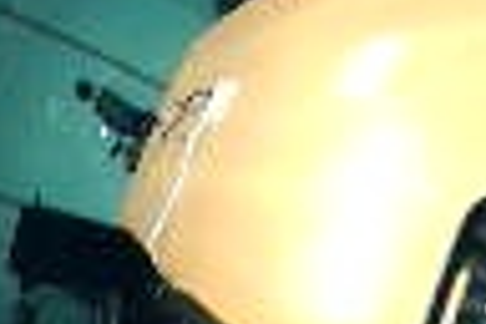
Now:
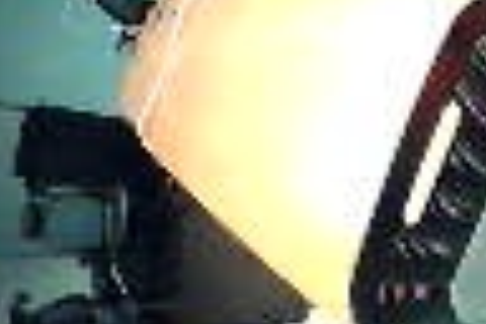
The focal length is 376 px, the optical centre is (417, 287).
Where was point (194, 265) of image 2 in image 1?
out of view
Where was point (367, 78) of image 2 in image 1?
[383, 231]
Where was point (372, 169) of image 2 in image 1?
[393, 304]
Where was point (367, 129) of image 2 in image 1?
[386, 272]
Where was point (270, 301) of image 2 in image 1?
out of view
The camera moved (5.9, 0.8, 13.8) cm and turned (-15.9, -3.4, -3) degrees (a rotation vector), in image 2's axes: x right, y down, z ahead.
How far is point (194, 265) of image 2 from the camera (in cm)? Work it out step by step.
Match in image 1: out of view, so can't triangulate
Depth ≈ 268.2 cm
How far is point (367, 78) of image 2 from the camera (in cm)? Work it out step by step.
Match in image 1: (383, 231)
Lens distortion: too large to triangulate
Depth ≈ 48.6 cm
